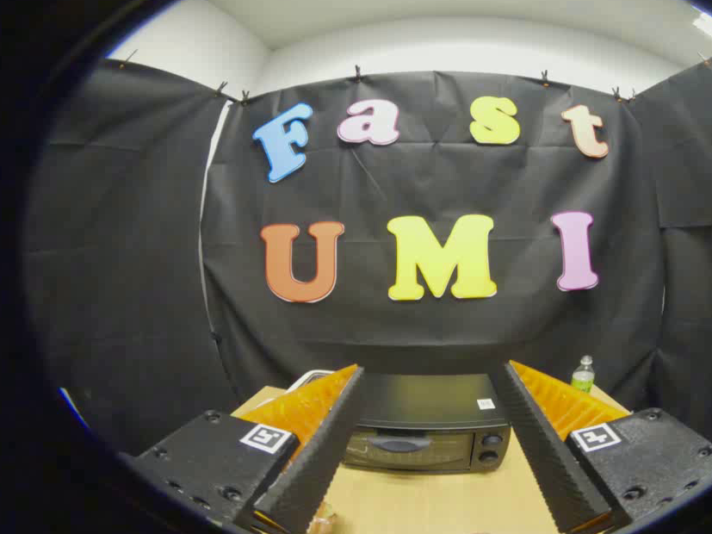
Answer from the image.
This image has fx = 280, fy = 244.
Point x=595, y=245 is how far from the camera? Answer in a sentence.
The estimated depth of point x=595, y=245 from the camera is 71.0 cm.
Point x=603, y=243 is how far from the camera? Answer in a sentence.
The estimated depth of point x=603, y=243 from the camera is 70.3 cm.
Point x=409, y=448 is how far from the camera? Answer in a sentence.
The estimated depth of point x=409, y=448 from the camera is 35.3 cm.
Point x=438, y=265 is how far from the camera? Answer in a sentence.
The estimated depth of point x=438, y=265 from the camera is 86.3 cm.
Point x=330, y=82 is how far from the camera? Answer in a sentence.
The estimated depth of point x=330, y=82 from the camera is 100.0 cm.
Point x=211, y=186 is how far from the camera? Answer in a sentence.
The estimated depth of point x=211, y=186 from the camera is 100.0 cm.
